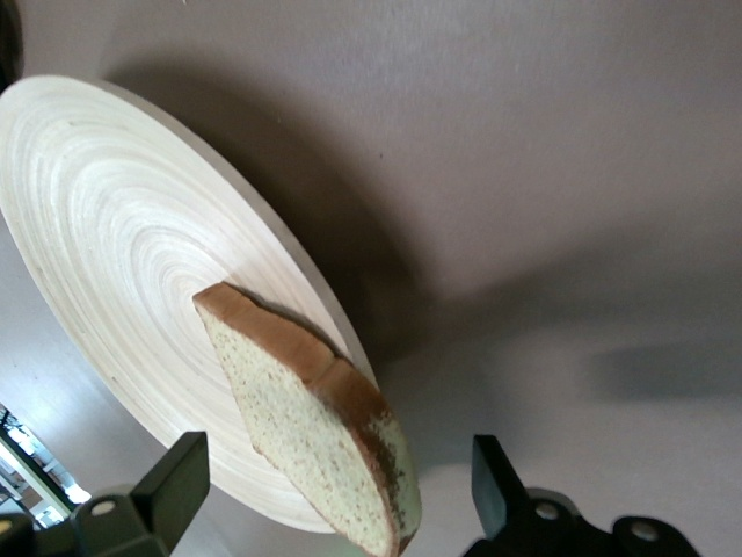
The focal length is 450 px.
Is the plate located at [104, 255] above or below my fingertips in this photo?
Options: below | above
above
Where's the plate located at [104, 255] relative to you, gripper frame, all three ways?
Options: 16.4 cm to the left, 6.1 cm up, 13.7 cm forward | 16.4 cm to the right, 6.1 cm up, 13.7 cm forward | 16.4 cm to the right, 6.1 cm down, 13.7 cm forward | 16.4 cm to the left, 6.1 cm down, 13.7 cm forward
16.4 cm to the left, 6.1 cm up, 13.7 cm forward
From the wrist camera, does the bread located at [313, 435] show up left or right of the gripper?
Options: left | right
left
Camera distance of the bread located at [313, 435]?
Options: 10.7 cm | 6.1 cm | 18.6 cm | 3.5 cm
18.6 cm
